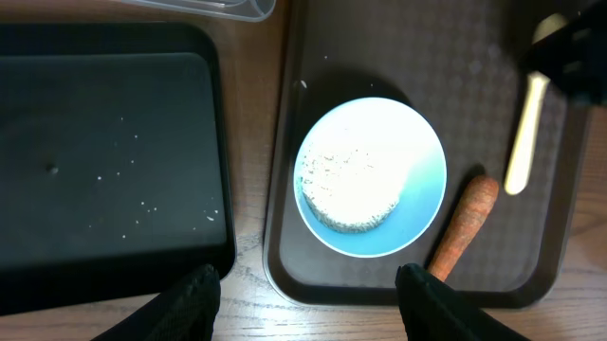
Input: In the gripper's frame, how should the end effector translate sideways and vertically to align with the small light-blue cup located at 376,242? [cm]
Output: 6.0 cm to the right and 9.7 cm down
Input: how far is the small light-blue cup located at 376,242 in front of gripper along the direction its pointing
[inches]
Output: ~5.4 in
